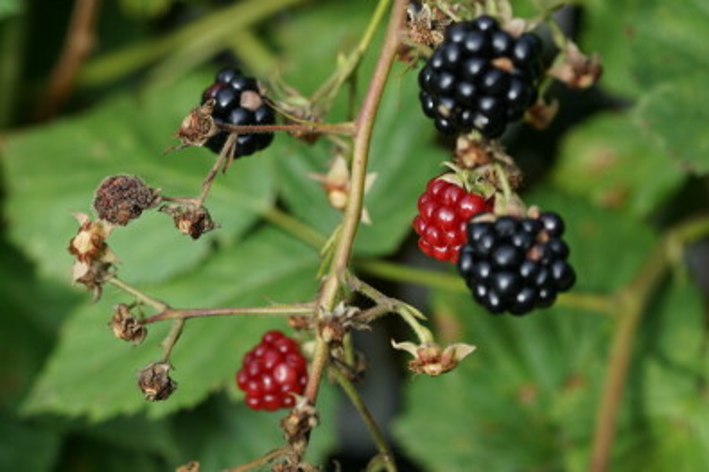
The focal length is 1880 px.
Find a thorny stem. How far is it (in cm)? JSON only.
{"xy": [232, 311], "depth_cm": 29.4}
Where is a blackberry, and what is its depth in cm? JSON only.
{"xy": [480, 78], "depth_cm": 28.1}
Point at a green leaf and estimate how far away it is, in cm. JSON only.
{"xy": [201, 345], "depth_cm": 39.5}
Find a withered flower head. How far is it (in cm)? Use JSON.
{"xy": [435, 356], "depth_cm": 29.0}
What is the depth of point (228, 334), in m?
0.40
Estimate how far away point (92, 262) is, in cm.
29.9
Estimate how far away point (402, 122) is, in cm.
41.7
